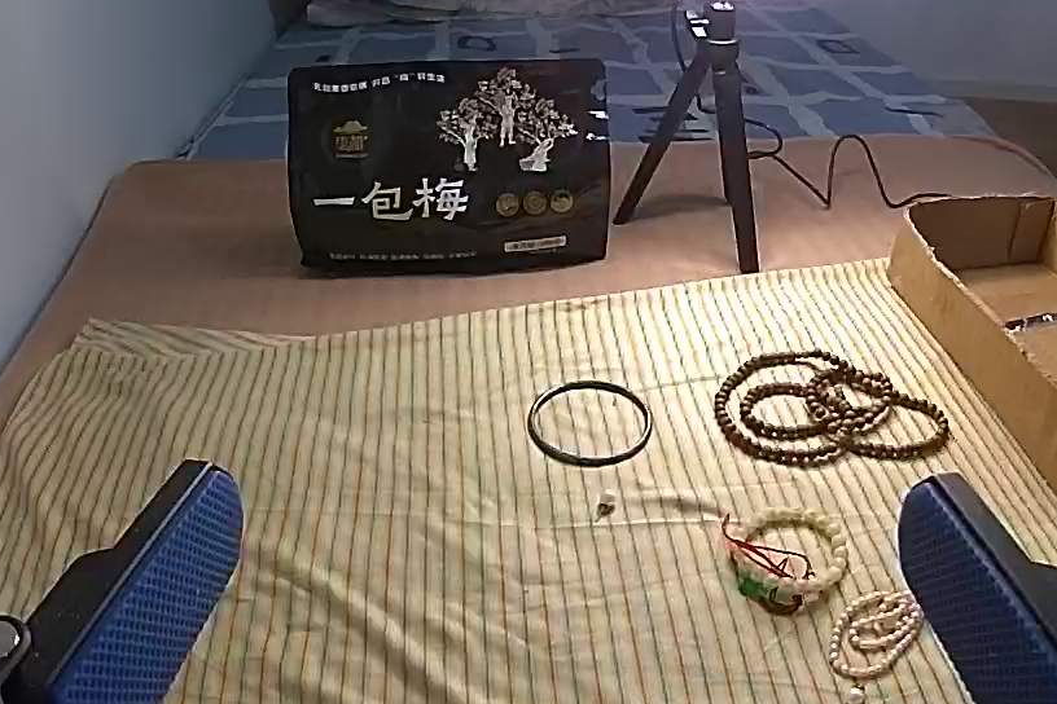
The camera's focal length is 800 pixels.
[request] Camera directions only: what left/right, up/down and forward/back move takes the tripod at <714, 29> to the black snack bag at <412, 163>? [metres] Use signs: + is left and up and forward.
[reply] (0.221, -0.101, 0.003)
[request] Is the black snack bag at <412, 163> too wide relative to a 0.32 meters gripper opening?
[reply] nope
